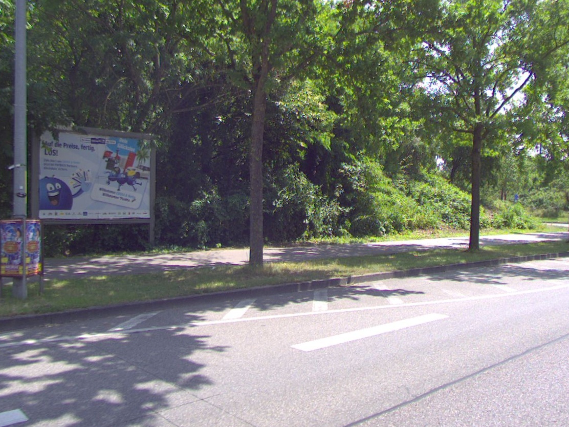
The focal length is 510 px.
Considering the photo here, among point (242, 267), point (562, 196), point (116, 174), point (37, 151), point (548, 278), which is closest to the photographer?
point (242, 267)

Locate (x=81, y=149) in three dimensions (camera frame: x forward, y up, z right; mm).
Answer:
(14971, 1858, -6132)

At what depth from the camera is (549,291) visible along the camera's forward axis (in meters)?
10.1

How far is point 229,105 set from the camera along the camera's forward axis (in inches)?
942

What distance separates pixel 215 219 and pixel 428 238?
10.5m

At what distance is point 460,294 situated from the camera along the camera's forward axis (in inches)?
375

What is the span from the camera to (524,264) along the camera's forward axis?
15042mm

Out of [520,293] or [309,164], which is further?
[309,164]

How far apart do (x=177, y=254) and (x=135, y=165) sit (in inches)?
149

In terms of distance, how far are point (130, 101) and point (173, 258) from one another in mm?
5549

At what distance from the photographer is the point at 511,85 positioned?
21.2 meters

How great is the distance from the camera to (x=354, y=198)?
23954mm

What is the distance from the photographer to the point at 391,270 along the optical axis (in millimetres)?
12044

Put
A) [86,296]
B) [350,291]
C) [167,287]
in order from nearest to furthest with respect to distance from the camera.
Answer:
[86,296] → [167,287] → [350,291]

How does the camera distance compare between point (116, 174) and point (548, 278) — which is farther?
point (116, 174)

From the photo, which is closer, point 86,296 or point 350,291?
point 86,296

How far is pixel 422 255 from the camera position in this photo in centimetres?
1593

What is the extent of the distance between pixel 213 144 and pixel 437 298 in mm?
17411

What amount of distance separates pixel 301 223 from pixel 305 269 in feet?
28.7

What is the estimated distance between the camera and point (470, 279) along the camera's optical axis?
455 inches

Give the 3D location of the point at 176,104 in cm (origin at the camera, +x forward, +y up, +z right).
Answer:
(1673, 349, -359)

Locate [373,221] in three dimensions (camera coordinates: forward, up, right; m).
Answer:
(23.41, -0.35, 4.00)

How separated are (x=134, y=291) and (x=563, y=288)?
8.36m
